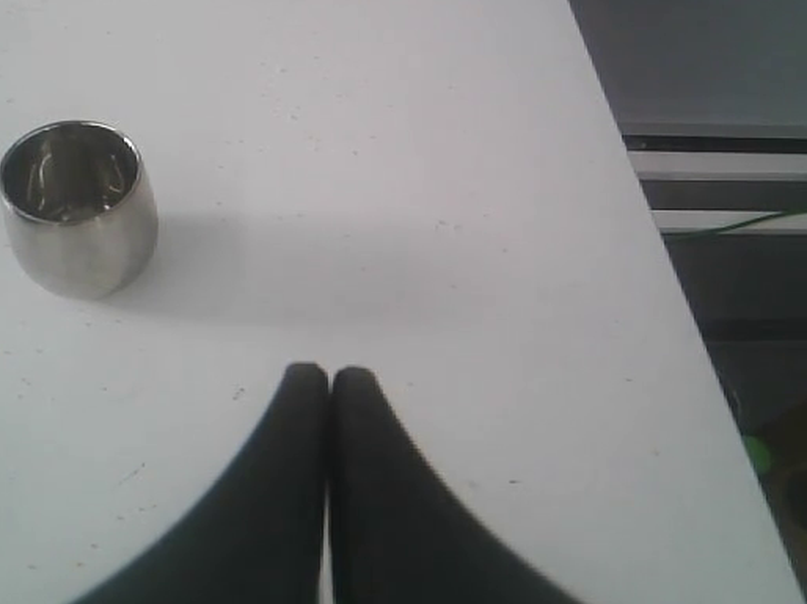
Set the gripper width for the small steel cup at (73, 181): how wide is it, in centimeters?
Close to 6.9 cm.
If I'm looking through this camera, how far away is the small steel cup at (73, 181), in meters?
About 0.416 m from the camera.
